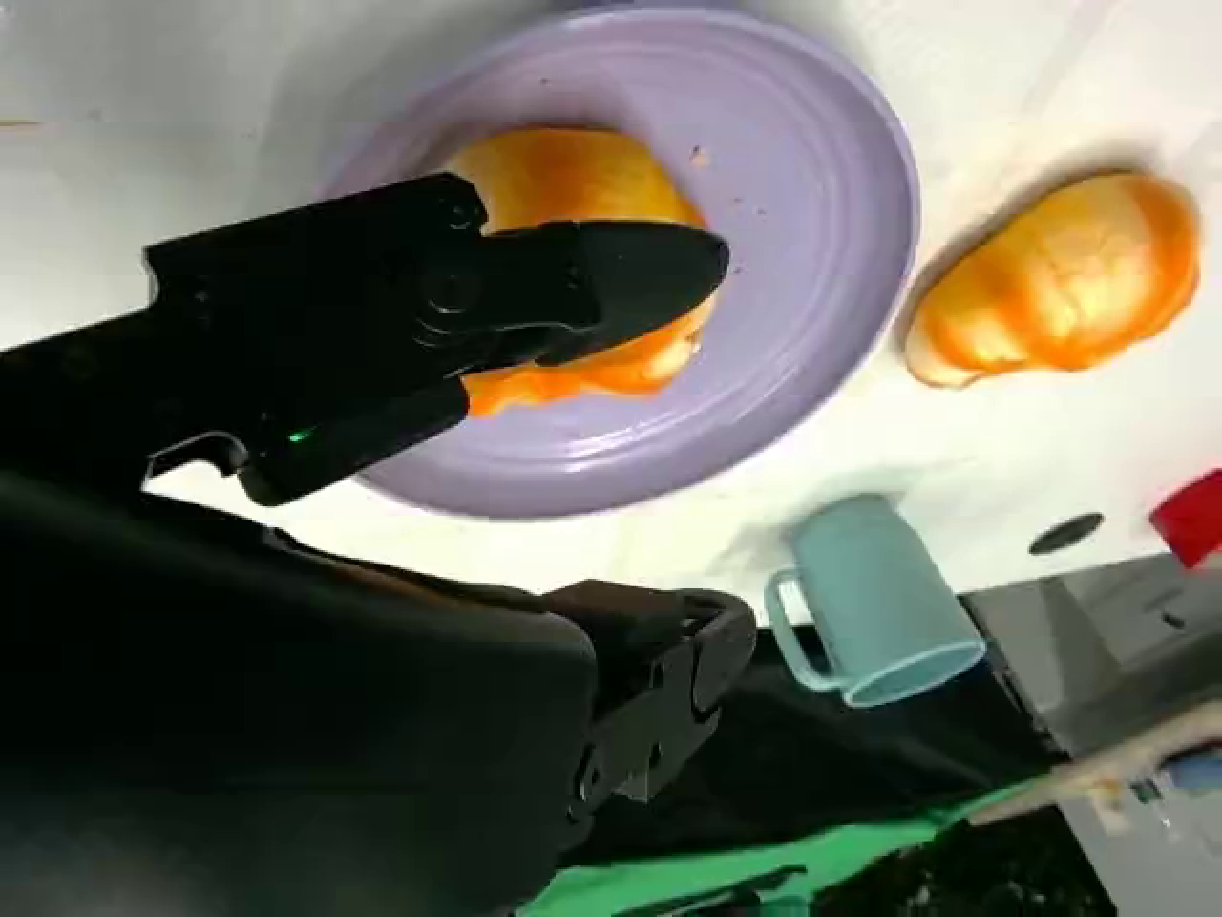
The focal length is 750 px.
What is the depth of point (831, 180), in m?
0.217
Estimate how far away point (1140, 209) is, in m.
0.242
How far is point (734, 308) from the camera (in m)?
0.258
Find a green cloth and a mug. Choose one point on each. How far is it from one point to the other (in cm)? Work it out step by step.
Green cloth: at (833, 854), depth ≈ 96.4 cm
Mug: at (892, 625), depth ≈ 36.9 cm
Offset across the image ≈ 45.2 cm
Depth offset = 96.4 - 36.9 = 59.5 cm
Distance = sqrt(offset across the image^2 + depth offset^2) = sqrt(45.2^2 + 59.5^2) = 74.7 cm
